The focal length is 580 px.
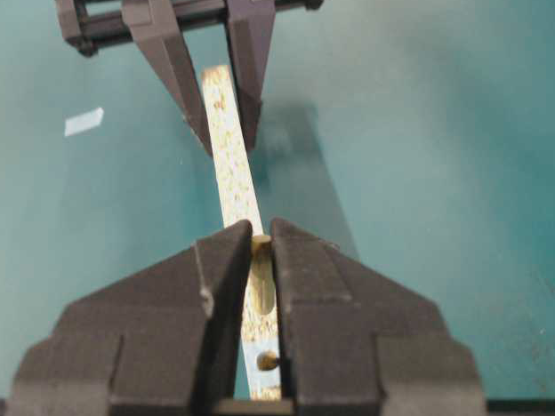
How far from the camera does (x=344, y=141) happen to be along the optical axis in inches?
13.78

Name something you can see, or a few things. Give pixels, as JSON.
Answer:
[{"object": "rod", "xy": [262, 274]}]

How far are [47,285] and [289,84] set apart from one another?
8.03 inches

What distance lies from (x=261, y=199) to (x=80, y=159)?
13.2 centimetres

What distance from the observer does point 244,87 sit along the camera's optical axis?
309mm

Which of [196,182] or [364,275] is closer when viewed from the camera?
[364,275]

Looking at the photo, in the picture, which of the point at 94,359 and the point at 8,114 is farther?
the point at 8,114

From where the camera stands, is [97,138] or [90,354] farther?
[97,138]

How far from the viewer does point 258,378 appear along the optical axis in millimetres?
195

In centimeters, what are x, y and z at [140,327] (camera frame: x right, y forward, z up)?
(-1.9, 7.9, -1.6)

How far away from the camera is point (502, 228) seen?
287mm

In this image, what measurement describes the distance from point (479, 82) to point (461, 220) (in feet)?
0.395

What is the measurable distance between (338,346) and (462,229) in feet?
0.752

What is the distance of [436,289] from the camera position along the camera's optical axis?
26.8 cm

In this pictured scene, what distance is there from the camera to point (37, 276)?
31.1 cm

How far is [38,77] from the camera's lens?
0.454 m

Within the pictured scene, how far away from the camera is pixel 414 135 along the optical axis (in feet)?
1.131

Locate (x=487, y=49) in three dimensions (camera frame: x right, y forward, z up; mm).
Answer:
(142, 393, 107)
